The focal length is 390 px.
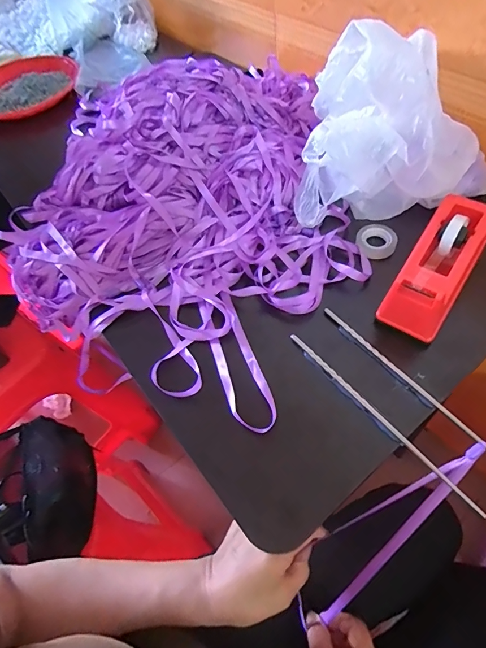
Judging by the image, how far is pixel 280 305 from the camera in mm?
430

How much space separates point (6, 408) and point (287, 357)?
67.9cm

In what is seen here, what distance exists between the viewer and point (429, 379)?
14.48 inches

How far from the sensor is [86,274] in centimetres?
47.7

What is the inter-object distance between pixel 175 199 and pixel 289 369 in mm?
255

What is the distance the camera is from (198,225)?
18.75 inches

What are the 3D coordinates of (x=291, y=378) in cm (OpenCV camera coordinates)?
(4.9, 5.5, 39.2)

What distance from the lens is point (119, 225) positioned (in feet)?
1.568

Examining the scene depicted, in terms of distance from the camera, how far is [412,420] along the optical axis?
349mm

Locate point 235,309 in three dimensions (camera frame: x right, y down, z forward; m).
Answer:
(-0.007, -0.017, 0.450)

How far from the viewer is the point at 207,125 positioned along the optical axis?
544 mm

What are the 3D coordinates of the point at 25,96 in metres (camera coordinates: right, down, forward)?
(-0.433, -0.455, 0.799)

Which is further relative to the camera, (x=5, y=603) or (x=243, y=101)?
(x=243, y=101)

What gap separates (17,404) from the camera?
828 millimetres

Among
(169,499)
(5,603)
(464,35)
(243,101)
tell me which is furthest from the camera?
(169,499)

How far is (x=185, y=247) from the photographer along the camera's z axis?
1.568ft

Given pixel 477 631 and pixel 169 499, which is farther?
pixel 169 499

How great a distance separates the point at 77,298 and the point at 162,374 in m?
0.151

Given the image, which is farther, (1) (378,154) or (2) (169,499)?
(2) (169,499)

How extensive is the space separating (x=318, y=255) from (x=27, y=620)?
1.480 ft

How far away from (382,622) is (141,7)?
117.3cm

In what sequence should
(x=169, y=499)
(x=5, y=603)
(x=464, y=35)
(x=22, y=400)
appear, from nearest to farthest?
(x=5, y=603)
(x=464, y=35)
(x=22, y=400)
(x=169, y=499)

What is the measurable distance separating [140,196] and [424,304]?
1.156ft
